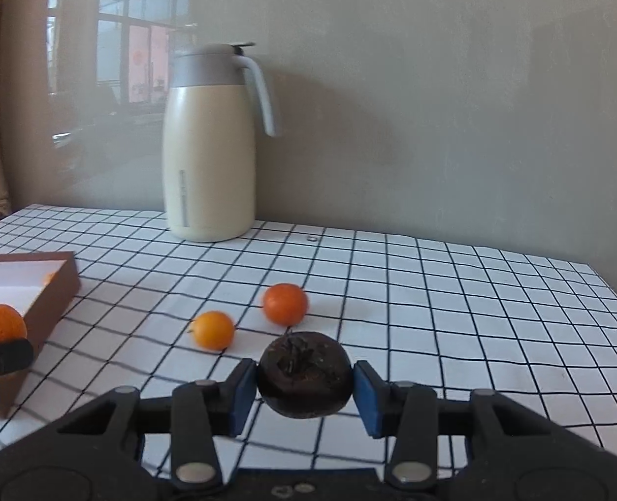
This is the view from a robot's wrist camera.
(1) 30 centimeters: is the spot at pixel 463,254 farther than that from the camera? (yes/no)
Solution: yes
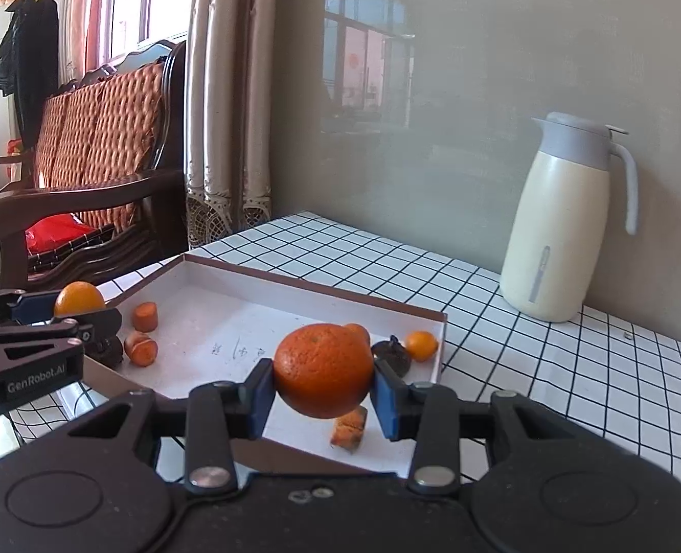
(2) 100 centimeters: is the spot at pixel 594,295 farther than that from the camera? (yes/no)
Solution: no
